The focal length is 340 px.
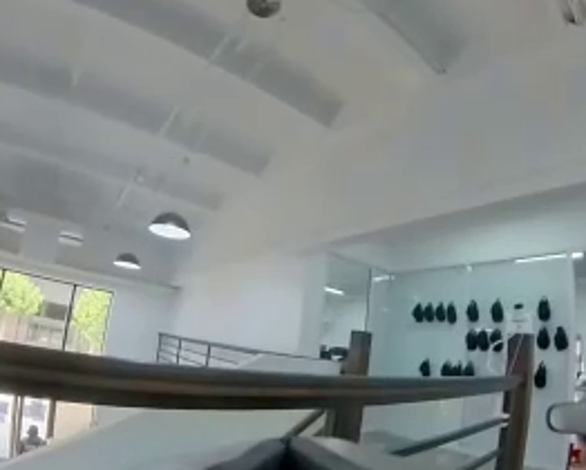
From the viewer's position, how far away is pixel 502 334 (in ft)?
11.387

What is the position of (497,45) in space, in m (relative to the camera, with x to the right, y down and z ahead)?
(1.705, -1.615, 2.426)

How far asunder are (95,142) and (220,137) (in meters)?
1.810

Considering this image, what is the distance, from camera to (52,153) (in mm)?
4210

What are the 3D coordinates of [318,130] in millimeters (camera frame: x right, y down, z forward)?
(321, -1298, 4119)

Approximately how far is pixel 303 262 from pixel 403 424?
258.4 cm

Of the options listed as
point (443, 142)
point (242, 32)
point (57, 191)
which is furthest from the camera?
point (57, 191)

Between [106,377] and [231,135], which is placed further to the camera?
[231,135]

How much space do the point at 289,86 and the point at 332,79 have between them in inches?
17.99

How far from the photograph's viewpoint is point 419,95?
3.005m

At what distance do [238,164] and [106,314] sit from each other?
3987 mm

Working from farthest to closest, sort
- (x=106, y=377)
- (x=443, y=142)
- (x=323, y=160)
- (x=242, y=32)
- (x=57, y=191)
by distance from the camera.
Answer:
(x=57, y=191) > (x=323, y=160) > (x=242, y=32) > (x=443, y=142) > (x=106, y=377)

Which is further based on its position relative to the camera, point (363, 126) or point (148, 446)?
point (363, 126)

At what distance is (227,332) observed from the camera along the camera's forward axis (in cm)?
487.3

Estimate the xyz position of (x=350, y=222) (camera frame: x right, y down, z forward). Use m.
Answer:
(0.554, -0.124, 3.243)

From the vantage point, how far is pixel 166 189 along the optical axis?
521.9 centimetres

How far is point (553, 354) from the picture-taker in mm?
2946

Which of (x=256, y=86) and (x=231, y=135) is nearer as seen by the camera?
(x=256, y=86)

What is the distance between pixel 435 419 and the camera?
3.678 m

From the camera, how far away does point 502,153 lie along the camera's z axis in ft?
7.160

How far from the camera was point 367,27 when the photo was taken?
98.81 inches

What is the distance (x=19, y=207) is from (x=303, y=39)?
538.5 centimetres

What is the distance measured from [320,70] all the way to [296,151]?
127.9 centimetres
